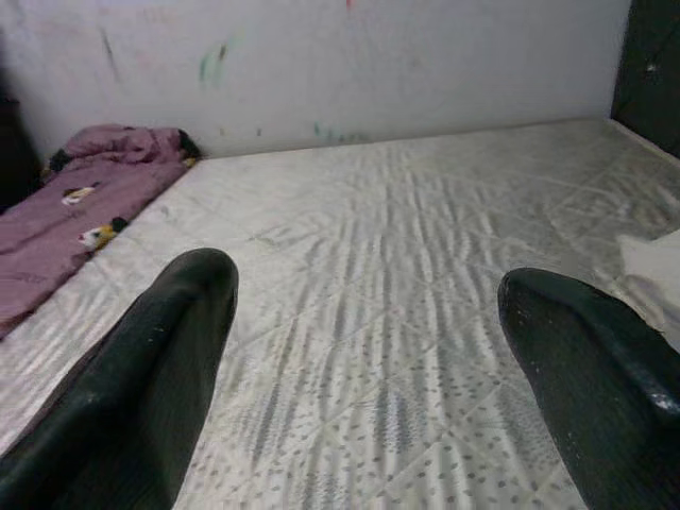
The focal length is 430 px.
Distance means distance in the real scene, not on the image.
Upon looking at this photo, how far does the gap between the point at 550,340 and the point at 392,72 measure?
1278mm

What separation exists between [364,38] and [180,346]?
1.290 m

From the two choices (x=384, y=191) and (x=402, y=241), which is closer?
(x=402, y=241)

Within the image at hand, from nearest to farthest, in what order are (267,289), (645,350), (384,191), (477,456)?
(645,350) → (477,456) → (267,289) → (384,191)

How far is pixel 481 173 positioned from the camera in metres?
1.030

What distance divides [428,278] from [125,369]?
0.679 metres

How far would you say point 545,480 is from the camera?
1.384 feet

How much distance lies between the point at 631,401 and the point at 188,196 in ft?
3.997

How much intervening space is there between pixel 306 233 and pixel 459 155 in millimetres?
505

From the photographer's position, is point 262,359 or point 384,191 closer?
point 262,359

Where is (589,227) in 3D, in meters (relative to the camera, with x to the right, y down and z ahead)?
(0.452, -0.045, 0.781)

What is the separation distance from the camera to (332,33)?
3.957 feet

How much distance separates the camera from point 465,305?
65.0 cm

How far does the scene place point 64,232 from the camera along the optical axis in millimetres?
1032

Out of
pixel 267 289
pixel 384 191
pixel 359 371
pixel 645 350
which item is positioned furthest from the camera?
pixel 384 191

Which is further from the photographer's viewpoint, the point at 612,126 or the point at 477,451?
the point at 612,126

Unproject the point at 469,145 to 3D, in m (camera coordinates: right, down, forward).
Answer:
(0.354, -0.298, 1.191)

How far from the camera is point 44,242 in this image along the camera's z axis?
100.1 cm

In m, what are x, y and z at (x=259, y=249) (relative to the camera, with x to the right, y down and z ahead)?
(-0.164, -0.007, 0.874)

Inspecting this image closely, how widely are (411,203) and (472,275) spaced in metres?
0.291

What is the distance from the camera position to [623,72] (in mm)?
1123

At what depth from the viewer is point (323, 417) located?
0.518 metres

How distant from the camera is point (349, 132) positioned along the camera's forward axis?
1340mm
